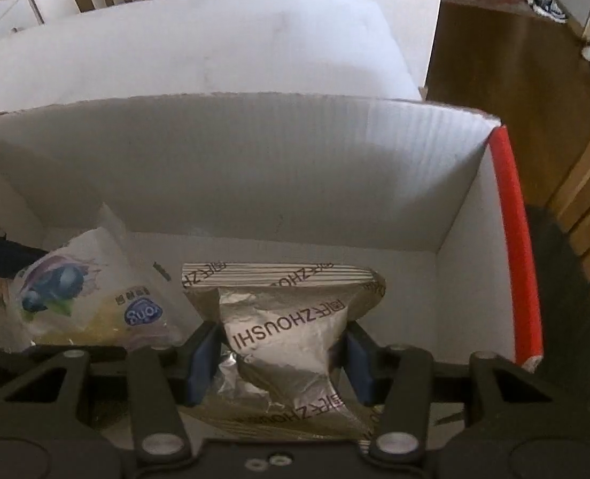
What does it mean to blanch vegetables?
Boil them briefly, then cool them quickly

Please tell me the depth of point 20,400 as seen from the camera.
6.1 centimeters.

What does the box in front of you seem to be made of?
It seems to be made of cardboard.

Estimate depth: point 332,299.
14.0 centimeters.

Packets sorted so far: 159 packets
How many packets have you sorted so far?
159 packets

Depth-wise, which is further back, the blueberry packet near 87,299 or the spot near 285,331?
The blueberry packet.

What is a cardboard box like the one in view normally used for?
Storing or carrying things

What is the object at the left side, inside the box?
It is a snack packet with blueberries pictured on it.

